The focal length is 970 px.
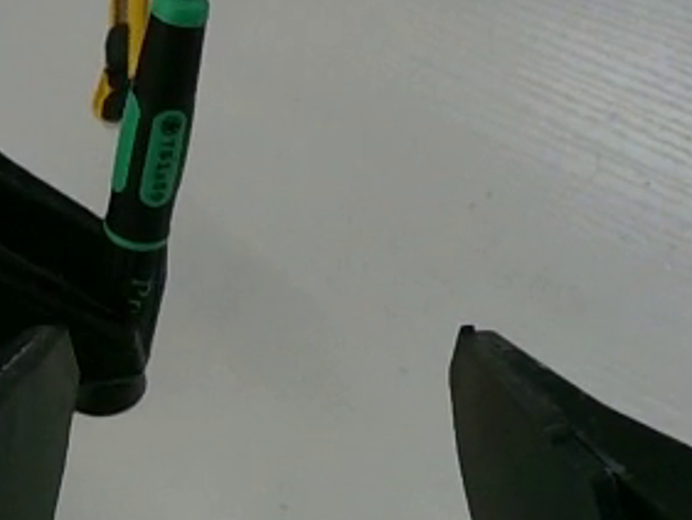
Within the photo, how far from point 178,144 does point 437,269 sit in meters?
0.211

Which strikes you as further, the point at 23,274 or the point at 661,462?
the point at 23,274

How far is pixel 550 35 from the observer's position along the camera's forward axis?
14.89 inches

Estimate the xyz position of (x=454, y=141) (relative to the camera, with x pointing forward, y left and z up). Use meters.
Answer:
(0.388, -0.042, 0.047)

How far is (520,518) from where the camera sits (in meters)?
0.112

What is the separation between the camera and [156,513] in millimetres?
418

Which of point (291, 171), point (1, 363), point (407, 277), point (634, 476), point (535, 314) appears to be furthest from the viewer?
point (291, 171)

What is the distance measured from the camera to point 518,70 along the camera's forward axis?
38.2 cm

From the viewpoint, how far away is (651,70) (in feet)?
1.159

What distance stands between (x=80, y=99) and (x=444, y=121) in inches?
8.85

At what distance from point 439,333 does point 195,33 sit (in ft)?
0.732

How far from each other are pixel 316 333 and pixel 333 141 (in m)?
0.084

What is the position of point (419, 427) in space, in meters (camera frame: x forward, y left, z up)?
(0.365, -0.026, -0.061)

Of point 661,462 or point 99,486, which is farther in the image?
point 99,486

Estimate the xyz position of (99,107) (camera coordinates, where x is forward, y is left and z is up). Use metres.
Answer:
(0.497, 0.129, 0.080)

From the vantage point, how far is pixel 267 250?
16.66 inches

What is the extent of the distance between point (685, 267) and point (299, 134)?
0.176 meters

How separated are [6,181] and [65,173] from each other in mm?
327

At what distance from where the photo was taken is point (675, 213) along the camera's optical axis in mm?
336

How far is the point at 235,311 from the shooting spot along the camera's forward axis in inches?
16.66

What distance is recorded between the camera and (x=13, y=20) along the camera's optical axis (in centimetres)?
57.0

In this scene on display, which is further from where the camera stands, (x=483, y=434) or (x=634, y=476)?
(x=483, y=434)

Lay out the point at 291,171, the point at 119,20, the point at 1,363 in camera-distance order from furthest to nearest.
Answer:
the point at 119,20, the point at 291,171, the point at 1,363
